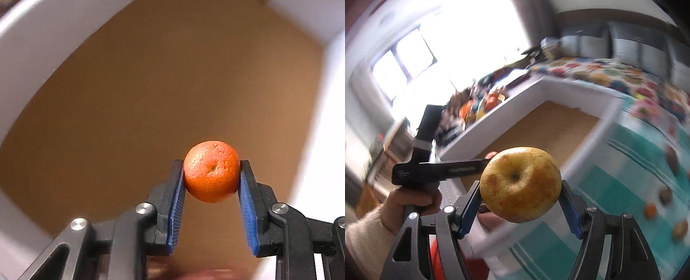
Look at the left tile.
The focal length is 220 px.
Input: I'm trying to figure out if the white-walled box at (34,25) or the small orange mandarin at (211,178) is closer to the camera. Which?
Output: the small orange mandarin
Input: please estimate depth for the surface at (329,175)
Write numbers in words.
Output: seventeen centimetres
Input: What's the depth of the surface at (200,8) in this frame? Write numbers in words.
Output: twenty-six centimetres
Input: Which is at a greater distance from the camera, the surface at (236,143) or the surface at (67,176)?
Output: the surface at (236,143)
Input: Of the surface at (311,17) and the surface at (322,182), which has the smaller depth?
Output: the surface at (322,182)
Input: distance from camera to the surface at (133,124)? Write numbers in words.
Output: twenty-one centimetres
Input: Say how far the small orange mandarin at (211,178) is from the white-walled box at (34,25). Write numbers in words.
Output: eighteen centimetres
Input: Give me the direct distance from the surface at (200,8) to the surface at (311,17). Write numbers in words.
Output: nineteen centimetres
